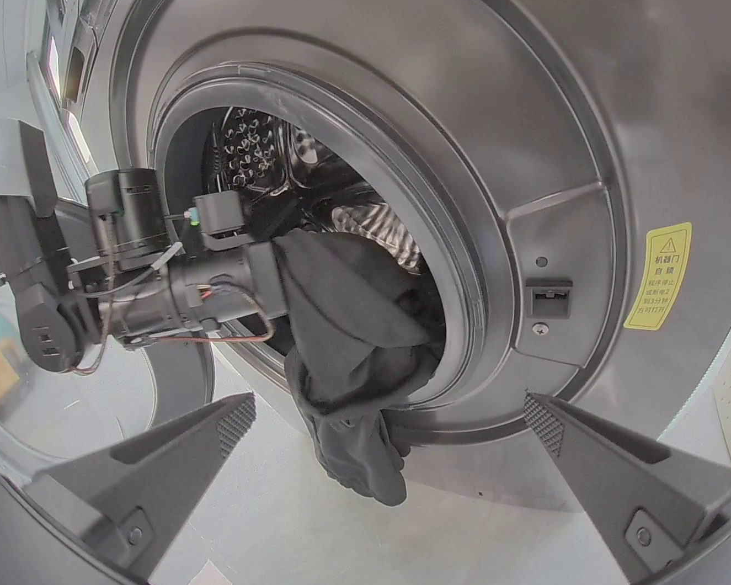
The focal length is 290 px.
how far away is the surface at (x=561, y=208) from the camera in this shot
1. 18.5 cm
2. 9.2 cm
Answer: 2.
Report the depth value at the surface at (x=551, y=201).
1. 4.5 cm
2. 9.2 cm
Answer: 2.
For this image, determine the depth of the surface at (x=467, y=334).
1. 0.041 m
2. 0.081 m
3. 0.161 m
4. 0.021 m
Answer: 3.
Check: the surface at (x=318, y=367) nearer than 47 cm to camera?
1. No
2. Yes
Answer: 2.
